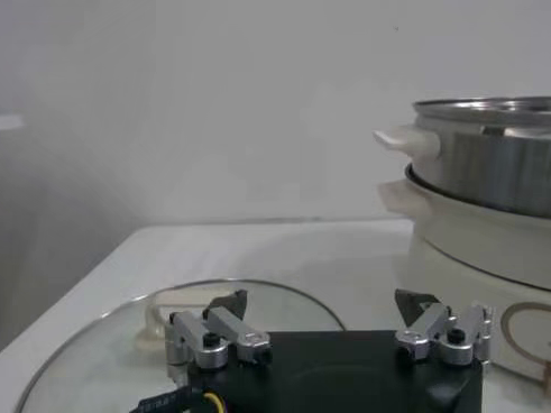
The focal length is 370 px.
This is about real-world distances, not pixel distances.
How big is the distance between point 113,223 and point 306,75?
436 millimetres

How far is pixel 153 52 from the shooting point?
599 millimetres

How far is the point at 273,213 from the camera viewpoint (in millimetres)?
679

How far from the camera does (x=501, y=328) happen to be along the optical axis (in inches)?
10.83

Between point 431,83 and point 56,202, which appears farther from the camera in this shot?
point 56,202

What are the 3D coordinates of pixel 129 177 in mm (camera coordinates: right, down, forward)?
(-255, -50, 669)

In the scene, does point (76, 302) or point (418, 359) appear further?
point (76, 302)

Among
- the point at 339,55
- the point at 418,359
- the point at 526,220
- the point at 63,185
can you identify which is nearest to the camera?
the point at 418,359

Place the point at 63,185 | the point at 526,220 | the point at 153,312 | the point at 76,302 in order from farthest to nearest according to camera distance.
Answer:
the point at 63,185, the point at 76,302, the point at 153,312, the point at 526,220

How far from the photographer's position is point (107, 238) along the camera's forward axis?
708mm

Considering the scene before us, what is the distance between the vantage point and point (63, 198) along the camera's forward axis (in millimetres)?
685

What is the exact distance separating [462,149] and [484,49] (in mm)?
412

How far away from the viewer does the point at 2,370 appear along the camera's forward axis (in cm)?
35.4

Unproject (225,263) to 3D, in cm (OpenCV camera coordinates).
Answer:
(-7.1, 8.1, 53.6)

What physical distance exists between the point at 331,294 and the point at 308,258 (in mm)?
99

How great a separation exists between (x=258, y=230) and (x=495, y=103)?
405mm

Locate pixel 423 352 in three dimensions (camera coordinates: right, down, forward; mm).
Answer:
(59, 58, 142)

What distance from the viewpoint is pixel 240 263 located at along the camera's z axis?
0.533m

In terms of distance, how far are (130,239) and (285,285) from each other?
0.310m

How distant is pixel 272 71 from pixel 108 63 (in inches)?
10.27

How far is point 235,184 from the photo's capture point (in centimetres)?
66.4

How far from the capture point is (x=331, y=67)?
0.593 metres

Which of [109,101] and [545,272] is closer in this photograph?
[545,272]
